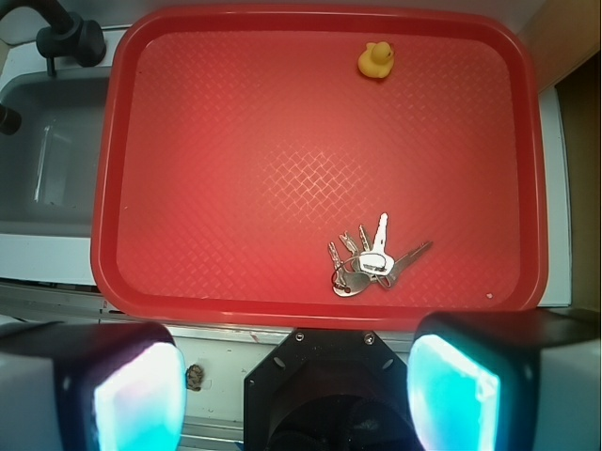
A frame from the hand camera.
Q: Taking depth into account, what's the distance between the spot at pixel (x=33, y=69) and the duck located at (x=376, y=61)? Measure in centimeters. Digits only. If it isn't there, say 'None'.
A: 41.1
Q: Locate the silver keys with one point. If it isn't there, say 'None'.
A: (x=369, y=259)
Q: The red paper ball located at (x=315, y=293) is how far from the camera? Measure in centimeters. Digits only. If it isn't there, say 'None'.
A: None
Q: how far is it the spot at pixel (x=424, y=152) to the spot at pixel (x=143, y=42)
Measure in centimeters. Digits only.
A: 31.3
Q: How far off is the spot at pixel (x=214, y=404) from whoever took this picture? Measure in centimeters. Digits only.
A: 29.5
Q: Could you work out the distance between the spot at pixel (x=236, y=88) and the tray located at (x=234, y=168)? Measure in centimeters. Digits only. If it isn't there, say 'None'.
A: 8.3
